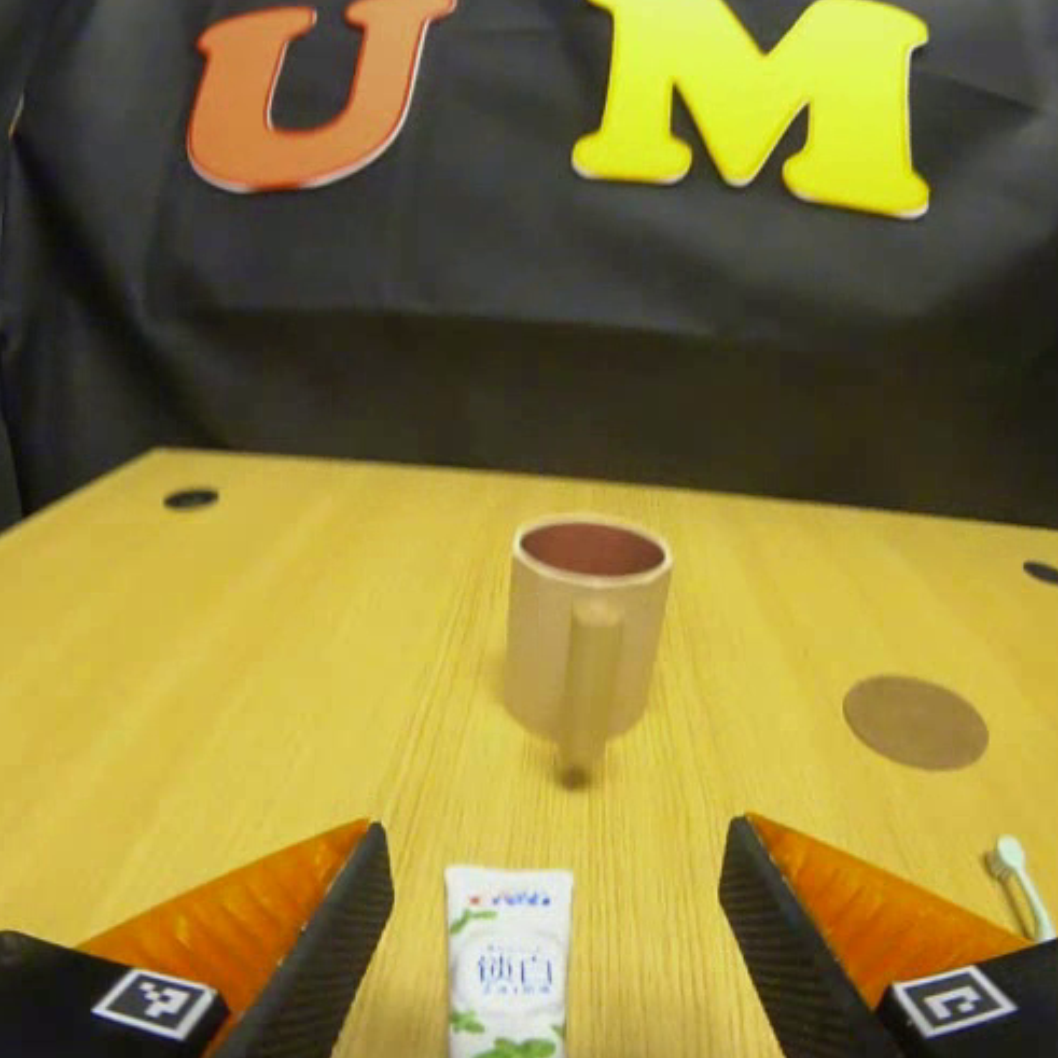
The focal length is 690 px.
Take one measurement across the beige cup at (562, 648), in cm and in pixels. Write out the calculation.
Real size ~ 6.8 cm
Endpoints: (507, 644), (655, 657)
Size in the image = sqrt((655 - 507)**2 + (657 - 644)**2) = 149 px
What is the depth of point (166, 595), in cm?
40.5
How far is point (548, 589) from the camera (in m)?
0.30
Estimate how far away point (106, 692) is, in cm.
30.0
